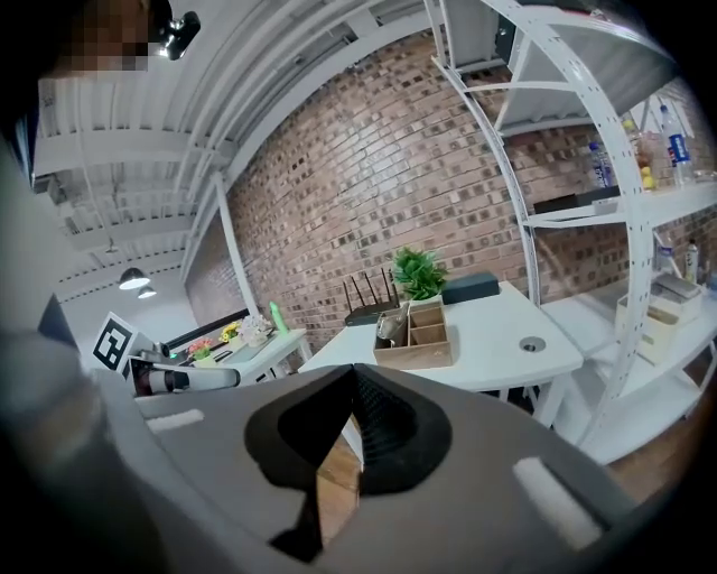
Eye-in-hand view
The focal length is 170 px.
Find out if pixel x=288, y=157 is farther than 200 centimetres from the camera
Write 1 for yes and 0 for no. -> 0
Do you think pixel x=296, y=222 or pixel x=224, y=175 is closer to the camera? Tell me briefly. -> The closer one is pixel x=296, y=222.
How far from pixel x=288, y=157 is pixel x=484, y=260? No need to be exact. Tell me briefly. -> ~142 centimetres
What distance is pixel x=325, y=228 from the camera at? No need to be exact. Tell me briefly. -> 105 centimetres or so.
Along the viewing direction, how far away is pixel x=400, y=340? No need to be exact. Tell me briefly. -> Depth: 44 centimetres.
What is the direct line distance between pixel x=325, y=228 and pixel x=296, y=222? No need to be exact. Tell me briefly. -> The distance is about 27 centimetres.
